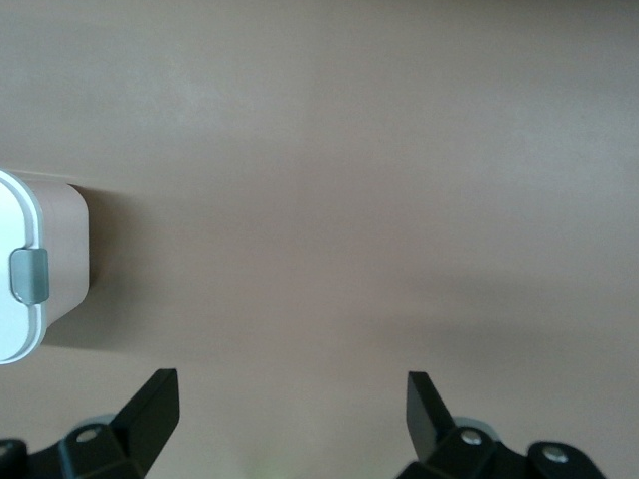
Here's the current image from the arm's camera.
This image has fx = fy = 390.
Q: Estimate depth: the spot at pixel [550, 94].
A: 54.2 centimeters
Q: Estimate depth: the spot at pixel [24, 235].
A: 43.4 centimeters
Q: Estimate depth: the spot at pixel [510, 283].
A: 59.1 centimeters
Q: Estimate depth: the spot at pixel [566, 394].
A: 62.0 centimeters
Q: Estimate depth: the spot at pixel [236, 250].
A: 59.5 centimeters
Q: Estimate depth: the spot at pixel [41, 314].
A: 46.6 centimeters
